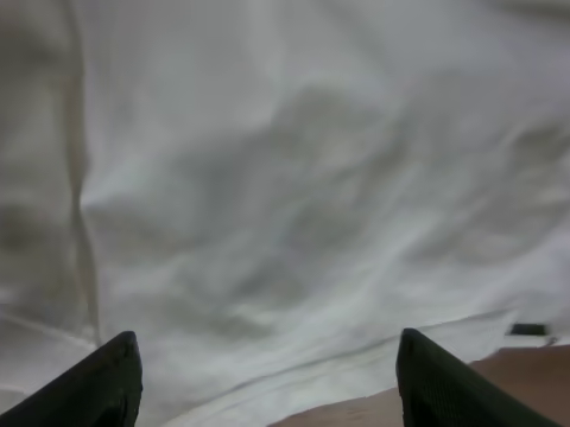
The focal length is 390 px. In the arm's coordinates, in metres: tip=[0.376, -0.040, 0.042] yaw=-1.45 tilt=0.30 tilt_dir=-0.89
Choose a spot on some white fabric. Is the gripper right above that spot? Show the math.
White fabric: at (261, 179)
Where the gripper would land: (233, 262)
Error right in the image ≈ 0.011 m
Error up in the image ≈ 0.031 m
Image right, in the arm's axes = (cos(yaw), sin(yaw)) = (cos(-1.45), sin(-1.45)) = (0.121, -0.993)
Image up, in the arm's axes = (-sin(yaw), cos(yaw)) = (0.993, 0.121)
Move = error right · image right + error up · image up = 0.011 · (0.121, -0.993) + 0.031 · (0.993, 0.121) = (0.032, -0.007) m
Target = tip + move = (0.376, -0.040) + (0.032, -0.007) = (0.408, -0.047) m
Distance to move = √(0.032² + (-0.007)²) = 0.033 m
Lined up (within 0.02 m)? 0.033 ≥ 0.02, so no
